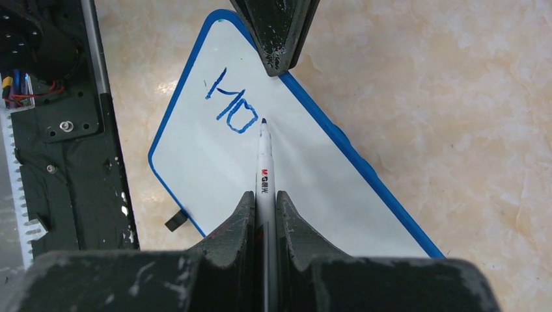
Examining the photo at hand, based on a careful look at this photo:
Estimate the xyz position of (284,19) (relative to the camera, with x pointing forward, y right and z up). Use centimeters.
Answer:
(14.3, 0.4, 7.0)

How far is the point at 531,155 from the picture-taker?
344 millimetres

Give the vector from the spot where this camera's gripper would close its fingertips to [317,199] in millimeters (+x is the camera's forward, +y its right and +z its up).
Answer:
(44, 32, -8)

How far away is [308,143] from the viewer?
17.8cm

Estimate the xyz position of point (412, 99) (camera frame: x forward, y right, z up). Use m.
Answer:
(0.347, 0.169, 0.073)

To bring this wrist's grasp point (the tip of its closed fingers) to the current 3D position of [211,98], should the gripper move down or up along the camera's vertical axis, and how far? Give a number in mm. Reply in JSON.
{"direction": "up", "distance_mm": 67}

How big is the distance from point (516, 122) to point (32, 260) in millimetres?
608

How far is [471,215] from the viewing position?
13.33 inches

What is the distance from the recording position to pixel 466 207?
0.339 metres

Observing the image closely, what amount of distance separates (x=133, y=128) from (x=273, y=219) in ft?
0.955

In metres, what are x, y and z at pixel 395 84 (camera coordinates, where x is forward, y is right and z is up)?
(0.348, 0.148, 0.091)

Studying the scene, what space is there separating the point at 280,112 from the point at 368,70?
21.6cm

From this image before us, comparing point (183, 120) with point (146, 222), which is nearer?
point (183, 120)

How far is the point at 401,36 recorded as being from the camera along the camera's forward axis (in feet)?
1.155

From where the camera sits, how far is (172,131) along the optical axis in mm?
265

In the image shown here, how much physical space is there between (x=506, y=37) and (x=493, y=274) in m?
0.296

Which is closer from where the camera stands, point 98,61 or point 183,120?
point 183,120

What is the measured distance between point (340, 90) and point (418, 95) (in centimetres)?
9.8

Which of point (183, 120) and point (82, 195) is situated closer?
point (183, 120)

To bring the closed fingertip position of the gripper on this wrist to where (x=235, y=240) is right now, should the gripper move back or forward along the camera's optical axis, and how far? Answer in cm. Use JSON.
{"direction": "back", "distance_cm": 6.7}

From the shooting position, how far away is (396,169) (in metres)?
0.341

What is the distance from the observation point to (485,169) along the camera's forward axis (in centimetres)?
34.2

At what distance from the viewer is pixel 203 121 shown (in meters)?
0.234

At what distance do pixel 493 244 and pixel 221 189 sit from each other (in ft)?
1.088

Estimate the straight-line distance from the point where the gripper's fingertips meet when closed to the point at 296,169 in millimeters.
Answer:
48
